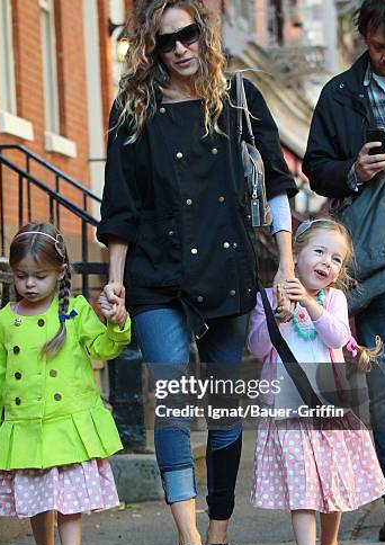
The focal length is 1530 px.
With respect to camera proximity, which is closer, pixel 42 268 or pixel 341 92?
pixel 42 268

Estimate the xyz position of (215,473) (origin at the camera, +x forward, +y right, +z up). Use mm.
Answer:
(5317, 80, -696)

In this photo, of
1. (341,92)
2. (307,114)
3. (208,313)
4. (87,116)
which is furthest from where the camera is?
(307,114)

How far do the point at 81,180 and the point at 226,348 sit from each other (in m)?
8.68

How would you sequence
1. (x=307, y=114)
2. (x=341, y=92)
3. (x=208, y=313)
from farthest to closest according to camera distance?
1. (x=307, y=114)
2. (x=341, y=92)
3. (x=208, y=313)

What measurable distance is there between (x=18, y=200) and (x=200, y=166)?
563 cm

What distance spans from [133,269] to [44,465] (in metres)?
0.73

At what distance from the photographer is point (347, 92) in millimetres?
6279

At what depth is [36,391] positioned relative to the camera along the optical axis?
17.4ft

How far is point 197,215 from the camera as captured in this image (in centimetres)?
521

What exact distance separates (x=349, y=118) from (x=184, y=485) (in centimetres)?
188

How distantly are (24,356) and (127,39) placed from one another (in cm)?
115

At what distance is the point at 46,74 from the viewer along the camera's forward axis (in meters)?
13.3

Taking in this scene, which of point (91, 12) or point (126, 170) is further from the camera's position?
point (91, 12)

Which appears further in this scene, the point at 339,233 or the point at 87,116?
the point at 87,116

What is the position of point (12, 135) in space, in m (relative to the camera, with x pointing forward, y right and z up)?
(11.65, -1.36, 1.04)

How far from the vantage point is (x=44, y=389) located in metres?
5.29

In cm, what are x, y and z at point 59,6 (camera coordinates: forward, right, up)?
(1339, -116, 232)

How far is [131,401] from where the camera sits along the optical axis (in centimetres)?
786

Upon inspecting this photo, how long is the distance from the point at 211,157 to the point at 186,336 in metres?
0.62

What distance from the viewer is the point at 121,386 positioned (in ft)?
25.9

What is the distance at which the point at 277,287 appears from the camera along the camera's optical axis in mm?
5182

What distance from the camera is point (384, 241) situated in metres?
6.11
